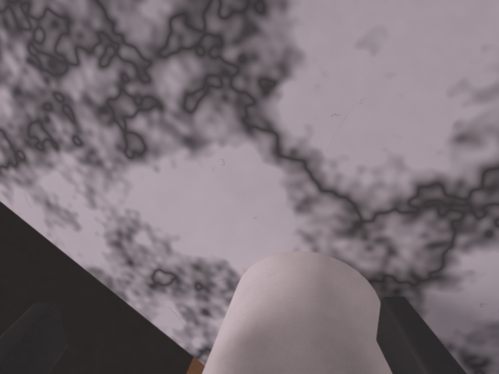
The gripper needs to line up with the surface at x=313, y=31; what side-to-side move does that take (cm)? right 3.2
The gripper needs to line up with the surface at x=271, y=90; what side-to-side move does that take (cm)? right 1.8
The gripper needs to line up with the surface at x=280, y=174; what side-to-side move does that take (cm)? right 2.3
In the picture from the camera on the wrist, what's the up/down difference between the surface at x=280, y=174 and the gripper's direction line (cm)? up 3.1
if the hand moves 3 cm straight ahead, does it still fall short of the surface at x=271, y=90 yes
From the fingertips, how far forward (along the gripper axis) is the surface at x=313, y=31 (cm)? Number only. 5.0
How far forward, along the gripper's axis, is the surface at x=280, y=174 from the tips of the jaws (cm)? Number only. 5.7
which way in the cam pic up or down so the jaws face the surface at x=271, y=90 up
